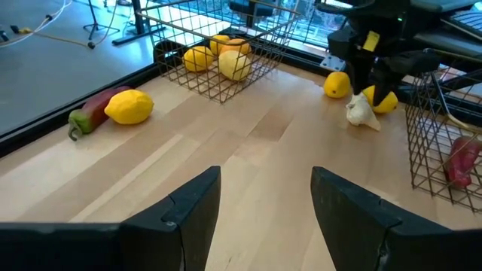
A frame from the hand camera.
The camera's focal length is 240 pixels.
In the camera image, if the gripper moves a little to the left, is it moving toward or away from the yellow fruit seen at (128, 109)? Toward
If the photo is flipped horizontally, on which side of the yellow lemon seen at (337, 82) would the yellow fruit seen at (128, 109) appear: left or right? Right
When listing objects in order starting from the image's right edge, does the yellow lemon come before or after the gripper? Before
